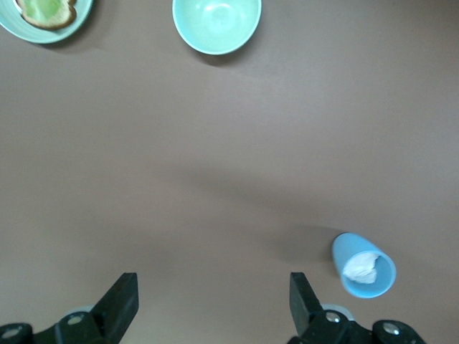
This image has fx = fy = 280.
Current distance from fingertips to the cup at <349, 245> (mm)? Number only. 365
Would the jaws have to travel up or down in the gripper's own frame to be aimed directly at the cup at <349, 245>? down
